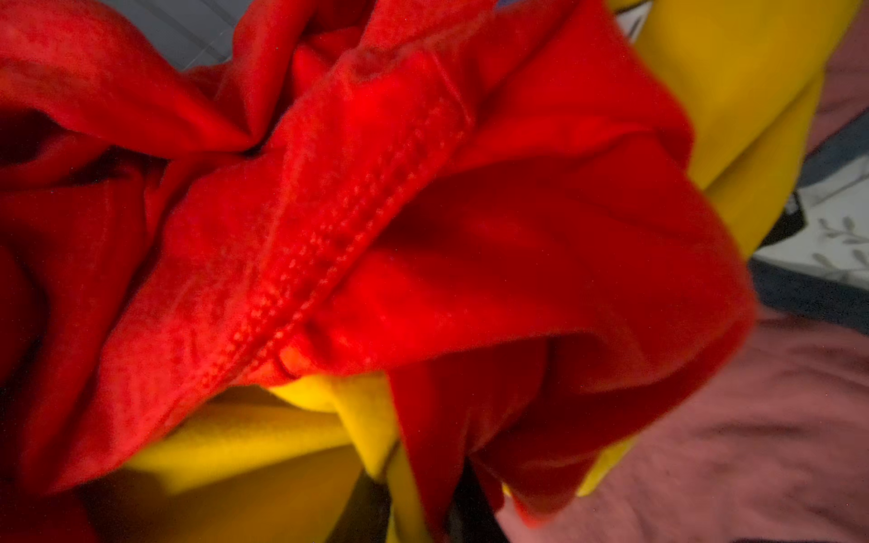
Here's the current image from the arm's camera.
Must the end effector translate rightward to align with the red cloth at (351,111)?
No.

